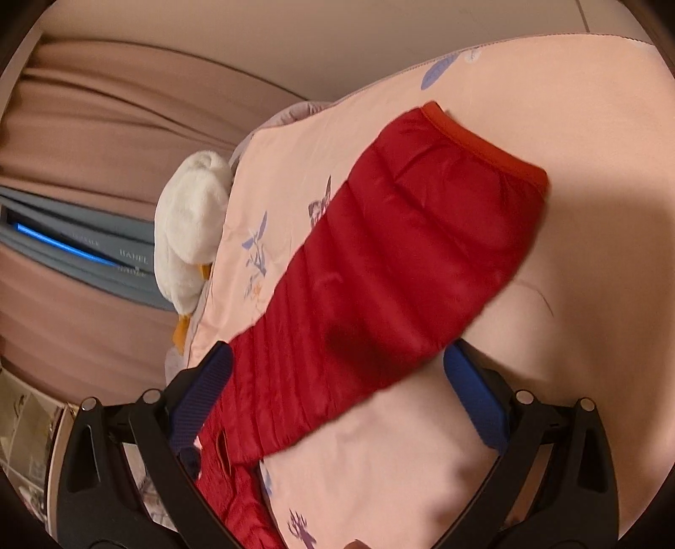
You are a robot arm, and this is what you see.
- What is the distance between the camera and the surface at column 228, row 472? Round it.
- Estimated at 0.23 m.
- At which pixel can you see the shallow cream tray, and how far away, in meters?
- I don't see any shallow cream tray in this image.
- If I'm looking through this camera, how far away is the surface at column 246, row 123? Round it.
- About 1.08 m.
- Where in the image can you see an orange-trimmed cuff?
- column 484, row 143
